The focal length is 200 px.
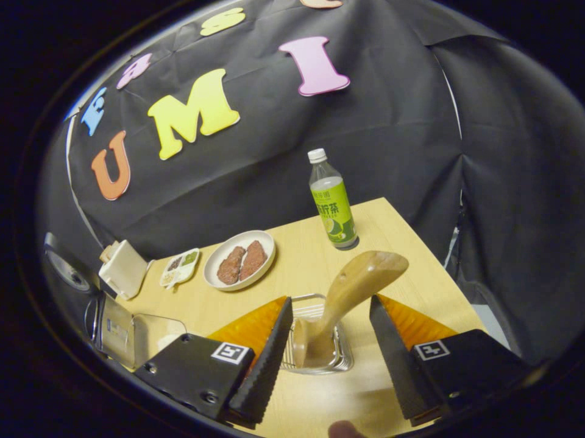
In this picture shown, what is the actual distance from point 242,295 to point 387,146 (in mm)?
654

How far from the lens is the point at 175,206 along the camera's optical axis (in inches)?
27.54

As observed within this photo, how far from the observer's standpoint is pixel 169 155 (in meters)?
0.613

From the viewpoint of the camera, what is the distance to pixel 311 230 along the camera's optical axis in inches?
19.32

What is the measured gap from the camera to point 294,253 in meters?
0.436

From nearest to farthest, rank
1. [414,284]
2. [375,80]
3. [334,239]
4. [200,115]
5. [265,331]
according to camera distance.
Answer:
[265,331]
[414,284]
[334,239]
[375,80]
[200,115]

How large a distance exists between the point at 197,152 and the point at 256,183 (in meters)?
0.266

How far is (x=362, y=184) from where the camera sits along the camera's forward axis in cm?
64.4

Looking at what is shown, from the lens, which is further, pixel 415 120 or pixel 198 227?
pixel 198 227

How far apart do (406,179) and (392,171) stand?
65 mm

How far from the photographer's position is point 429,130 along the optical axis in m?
0.494

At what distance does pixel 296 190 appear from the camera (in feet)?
2.243

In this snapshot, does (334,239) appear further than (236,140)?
No

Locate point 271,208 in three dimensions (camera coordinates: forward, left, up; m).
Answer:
(0.719, 0.078, 0.044)

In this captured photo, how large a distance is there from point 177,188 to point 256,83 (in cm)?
52.1

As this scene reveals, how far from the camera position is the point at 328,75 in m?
0.471

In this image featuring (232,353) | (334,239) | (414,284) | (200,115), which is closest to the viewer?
(232,353)

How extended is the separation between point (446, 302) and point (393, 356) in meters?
0.202

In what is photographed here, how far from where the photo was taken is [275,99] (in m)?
0.531

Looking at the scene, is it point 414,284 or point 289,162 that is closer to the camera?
point 414,284

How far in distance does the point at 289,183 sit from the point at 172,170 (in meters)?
0.473

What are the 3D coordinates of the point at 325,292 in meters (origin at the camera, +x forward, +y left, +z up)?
(0.309, -0.052, -0.143)

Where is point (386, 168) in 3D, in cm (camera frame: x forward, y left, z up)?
(60.2, -32.0, 20.5)
